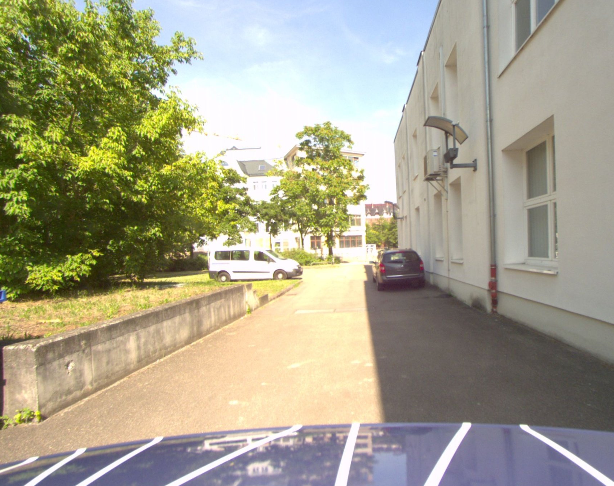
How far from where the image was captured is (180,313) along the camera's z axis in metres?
5.74

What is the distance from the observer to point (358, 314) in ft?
27.4

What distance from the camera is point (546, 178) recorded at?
209 inches

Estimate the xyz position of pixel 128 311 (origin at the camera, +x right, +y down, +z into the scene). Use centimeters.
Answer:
(-296, 118, 609)

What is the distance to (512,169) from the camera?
5.86m

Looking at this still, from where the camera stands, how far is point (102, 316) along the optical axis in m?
5.65

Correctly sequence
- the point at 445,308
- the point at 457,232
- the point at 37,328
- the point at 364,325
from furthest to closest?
the point at 457,232, the point at 445,308, the point at 364,325, the point at 37,328

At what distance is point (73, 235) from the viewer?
772cm

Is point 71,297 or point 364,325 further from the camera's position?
point 71,297

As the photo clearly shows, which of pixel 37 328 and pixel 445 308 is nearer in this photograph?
pixel 37 328

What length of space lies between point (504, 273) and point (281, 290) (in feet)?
29.7

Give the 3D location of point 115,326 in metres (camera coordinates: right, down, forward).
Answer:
(-2.53, 1.15, 4.86)

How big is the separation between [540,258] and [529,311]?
1.37 metres

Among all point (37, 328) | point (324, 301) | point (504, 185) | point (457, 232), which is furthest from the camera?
point (324, 301)

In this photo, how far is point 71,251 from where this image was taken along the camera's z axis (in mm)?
7921

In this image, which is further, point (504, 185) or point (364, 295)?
point (364, 295)

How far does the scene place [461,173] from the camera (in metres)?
6.97

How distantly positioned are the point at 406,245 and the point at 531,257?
13.0 meters

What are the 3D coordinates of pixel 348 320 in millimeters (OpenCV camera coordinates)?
(1050, 1855, 7674)

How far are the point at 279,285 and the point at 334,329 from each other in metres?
8.20

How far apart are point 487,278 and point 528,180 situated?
212 centimetres

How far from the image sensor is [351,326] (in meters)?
7.09

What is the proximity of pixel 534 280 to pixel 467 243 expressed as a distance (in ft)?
10.1
